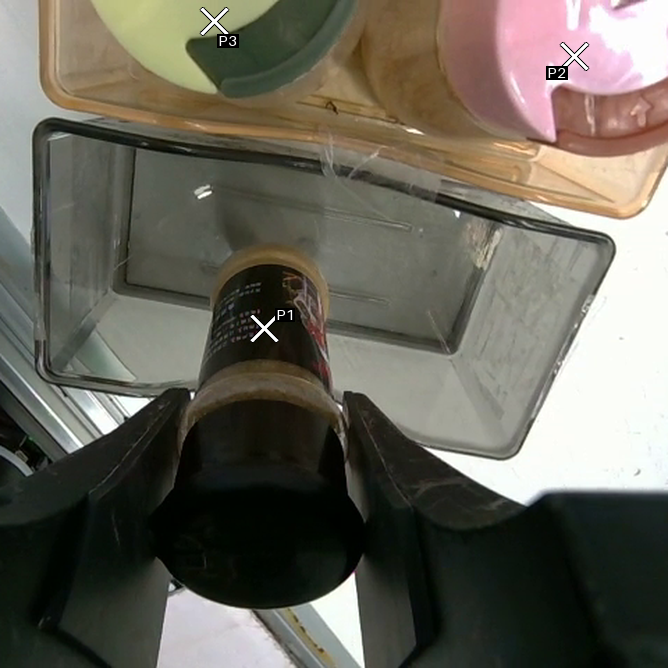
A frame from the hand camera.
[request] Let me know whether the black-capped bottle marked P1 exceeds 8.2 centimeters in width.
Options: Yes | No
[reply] No
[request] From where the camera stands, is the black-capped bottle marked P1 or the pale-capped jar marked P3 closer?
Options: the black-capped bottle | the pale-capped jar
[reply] the pale-capped jar
